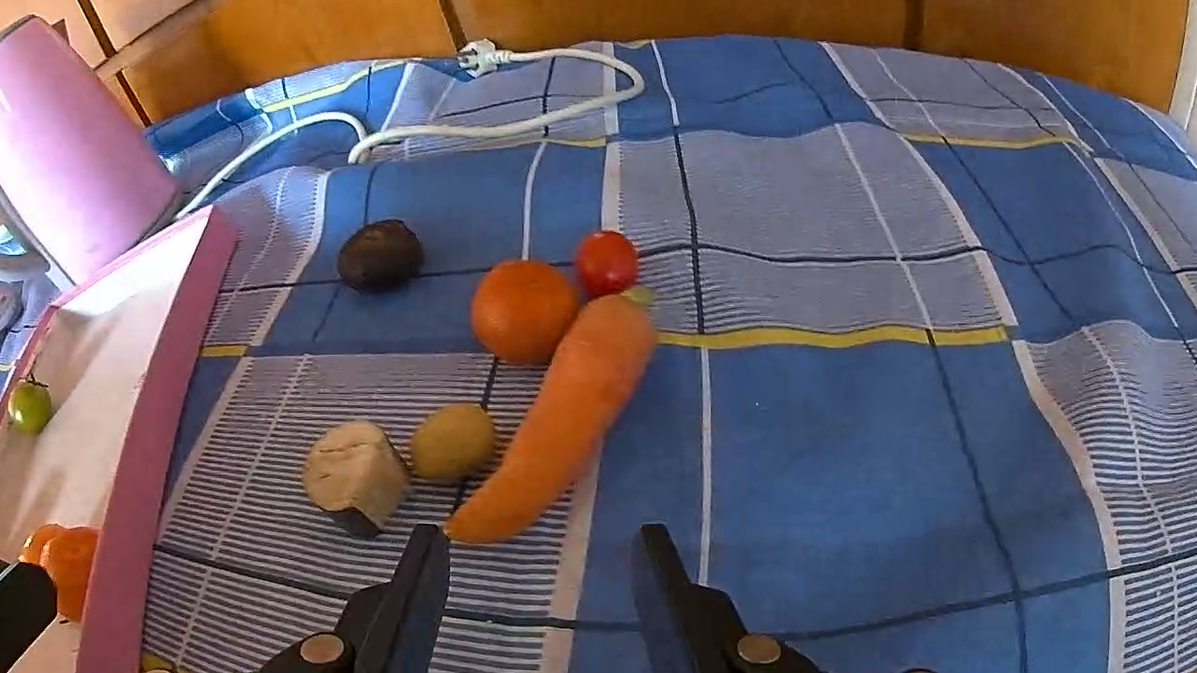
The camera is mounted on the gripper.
Which lies at a shorter distance from the camera: the blue checked bedsheet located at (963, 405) or the pink tray? Answer: the blue checked bedsheet
How wide must the gripper open to fit around the yellow-brown round fruit located at (455, 440)? Answer: ~2.8cm
What's the straight distance from the yellow-brown round fruit located at (455, 440) over to the blue checked bedsheet located at (963, 405)? Answer: ~17.8cm
How much jaw opening does the carrot require? Answer: ~2.4cm
